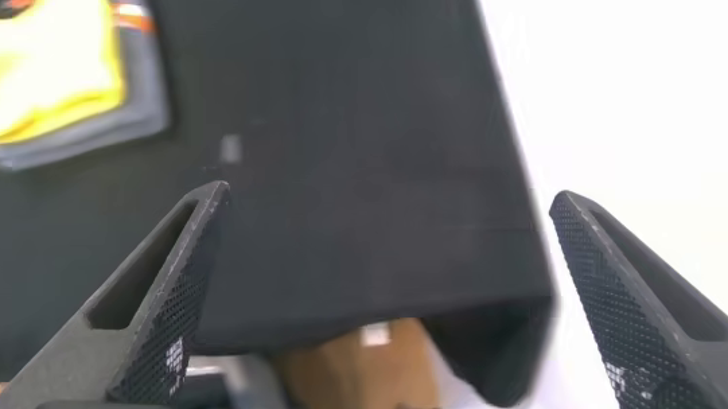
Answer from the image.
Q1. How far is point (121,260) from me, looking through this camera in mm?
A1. 393 mm.

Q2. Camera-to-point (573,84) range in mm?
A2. 457 mm.

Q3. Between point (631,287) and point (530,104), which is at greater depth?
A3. Point (530,104).

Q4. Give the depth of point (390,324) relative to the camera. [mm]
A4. 417 mm.

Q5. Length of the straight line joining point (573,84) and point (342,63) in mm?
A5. 243 mm.

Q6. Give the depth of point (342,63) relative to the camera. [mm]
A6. 484 mm.

